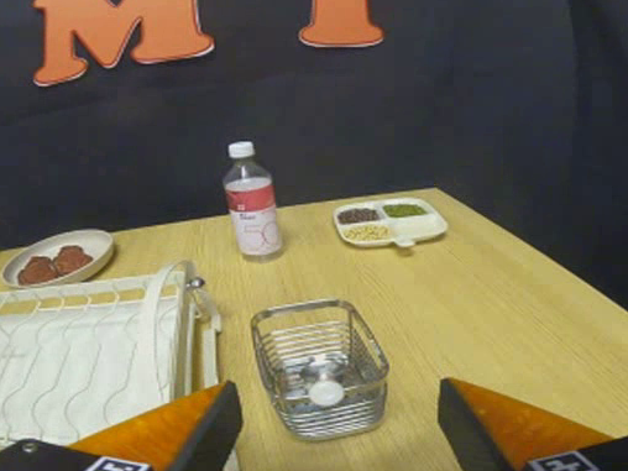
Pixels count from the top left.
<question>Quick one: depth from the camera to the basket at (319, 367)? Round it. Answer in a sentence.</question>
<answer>The z-distance from the camera to the basket at (319, 367) is 0.32 metres.</answer>
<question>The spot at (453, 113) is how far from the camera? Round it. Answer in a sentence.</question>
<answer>The z-distance from the camera to the spot at (453, 113) is 0.73 metres.</answer>
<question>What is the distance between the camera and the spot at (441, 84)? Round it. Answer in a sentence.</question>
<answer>The distance between the lens and the spot at (441, 84) is 0.71 metres.</answer>
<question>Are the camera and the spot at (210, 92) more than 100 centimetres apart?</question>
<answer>No.</answer>
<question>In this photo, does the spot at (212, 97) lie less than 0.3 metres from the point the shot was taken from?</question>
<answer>No.</answer>
